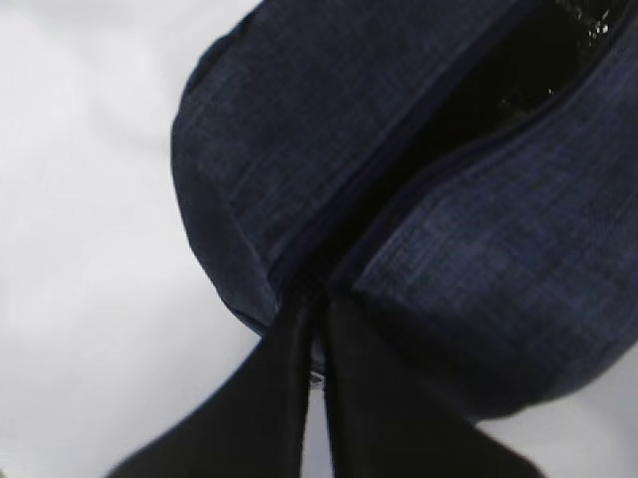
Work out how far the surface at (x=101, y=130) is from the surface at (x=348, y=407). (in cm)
roughly 35.7 cm
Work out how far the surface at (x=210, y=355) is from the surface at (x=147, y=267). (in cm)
roughly 7.5 cm
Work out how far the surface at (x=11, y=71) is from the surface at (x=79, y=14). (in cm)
roughly 7.7 cm
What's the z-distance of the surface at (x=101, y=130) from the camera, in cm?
roughly 37.3 cm
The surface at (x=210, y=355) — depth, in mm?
roughly 289 mm
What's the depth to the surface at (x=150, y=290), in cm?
roughly 31.1 cm
